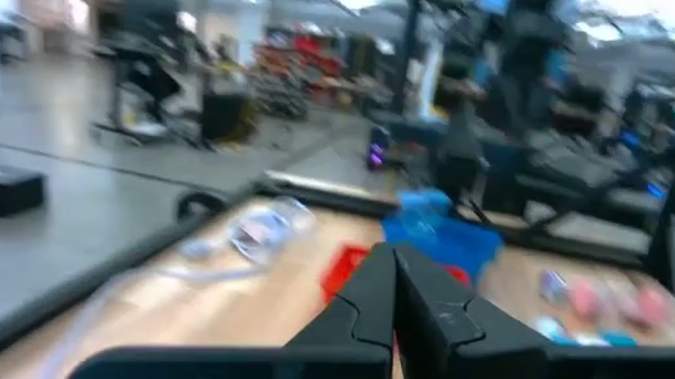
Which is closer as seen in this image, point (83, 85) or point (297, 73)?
point (297, 73)

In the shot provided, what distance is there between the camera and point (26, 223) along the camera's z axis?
93.77 inches

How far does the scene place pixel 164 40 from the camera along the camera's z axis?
388.0cm

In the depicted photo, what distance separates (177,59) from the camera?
4026mm

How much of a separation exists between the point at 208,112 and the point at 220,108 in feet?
0.503

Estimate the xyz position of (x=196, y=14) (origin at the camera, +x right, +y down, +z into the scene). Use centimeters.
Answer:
(-171.2, -213.1, 508.1)

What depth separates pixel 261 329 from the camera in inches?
16.76

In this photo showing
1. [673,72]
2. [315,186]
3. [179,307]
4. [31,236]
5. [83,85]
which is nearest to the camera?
[179,307]

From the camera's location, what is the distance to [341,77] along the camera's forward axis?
16.843 ft

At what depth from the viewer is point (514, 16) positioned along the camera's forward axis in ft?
1.542

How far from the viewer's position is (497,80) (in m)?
0.447

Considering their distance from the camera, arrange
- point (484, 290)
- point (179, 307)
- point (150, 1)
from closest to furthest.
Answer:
point (179, 307) < point (484, 290) < point (150, 1)

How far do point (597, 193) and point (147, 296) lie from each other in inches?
26.78

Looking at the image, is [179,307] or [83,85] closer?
[179,307]

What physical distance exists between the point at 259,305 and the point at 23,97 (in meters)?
5.931

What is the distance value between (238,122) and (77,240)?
100.83 inches

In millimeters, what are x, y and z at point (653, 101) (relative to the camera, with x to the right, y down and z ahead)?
(3330, -924, 4178)

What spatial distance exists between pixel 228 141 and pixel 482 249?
4.245 metres

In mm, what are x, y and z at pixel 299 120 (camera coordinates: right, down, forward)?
(-488, -882, 5357)

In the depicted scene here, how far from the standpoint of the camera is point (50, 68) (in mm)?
5395

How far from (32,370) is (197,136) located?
168.00 inches

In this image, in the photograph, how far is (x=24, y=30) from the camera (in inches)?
204.45

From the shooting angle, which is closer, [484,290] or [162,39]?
[484,290]
